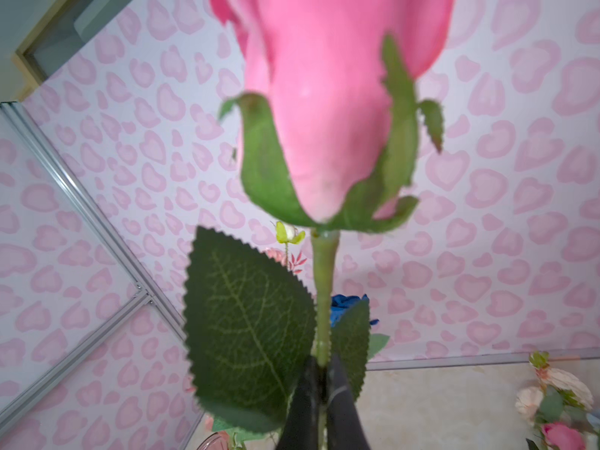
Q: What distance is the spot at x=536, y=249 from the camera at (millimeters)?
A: Around 454 millimeters.
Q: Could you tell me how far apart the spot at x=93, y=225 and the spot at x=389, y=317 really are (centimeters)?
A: approx 85.6 centimeters
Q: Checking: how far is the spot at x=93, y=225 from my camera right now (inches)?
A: That's 30.2 inches.
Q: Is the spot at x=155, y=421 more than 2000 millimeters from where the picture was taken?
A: Nope
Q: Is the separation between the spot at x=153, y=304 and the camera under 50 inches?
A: Yep
